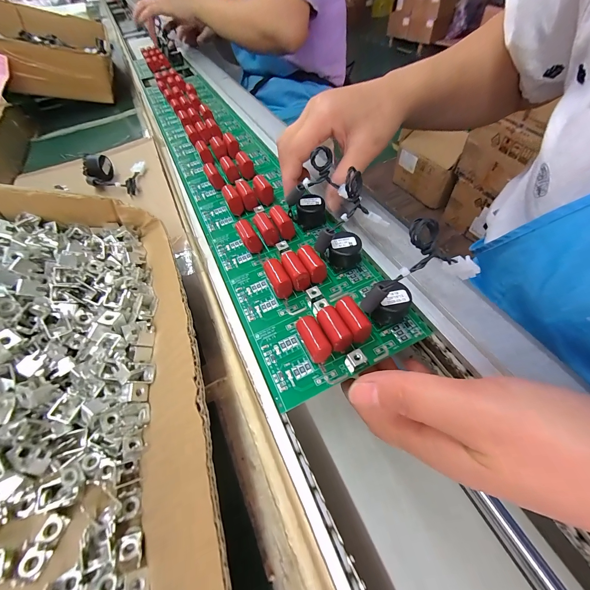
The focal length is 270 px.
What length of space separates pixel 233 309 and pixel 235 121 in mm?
373

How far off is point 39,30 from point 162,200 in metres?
0.80

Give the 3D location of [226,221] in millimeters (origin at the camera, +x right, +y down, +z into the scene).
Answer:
(-74, -80, 290)

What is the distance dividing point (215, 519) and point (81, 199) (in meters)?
0.22

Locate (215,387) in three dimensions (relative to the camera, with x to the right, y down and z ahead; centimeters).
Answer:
(-5.1, 5.9, 16.9)

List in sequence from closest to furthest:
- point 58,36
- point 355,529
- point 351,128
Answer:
point 351,128 < point 355,529 < point 58,36

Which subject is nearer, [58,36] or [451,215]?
[58,36]

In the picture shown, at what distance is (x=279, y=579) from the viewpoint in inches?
4.58

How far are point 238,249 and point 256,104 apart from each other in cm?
32.6

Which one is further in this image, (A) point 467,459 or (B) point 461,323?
(B) point 461,323

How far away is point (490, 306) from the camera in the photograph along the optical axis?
0.622ft

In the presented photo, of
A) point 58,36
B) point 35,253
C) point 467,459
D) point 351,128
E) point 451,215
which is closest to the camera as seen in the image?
point 467,459

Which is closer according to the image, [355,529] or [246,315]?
[246,315]

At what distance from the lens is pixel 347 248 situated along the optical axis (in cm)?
21.6

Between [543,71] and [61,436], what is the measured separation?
1.450ft

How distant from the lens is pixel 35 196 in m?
0.19

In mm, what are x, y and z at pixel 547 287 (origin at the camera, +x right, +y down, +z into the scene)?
(186, -6, 197)

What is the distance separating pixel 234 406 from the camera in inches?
6.38

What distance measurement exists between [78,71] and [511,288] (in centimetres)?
73.1

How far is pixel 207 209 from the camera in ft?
1.01

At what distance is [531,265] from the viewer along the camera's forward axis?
20.8 cm

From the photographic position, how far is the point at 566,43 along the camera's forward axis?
209 millimetres

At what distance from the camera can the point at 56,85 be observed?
0.47 m
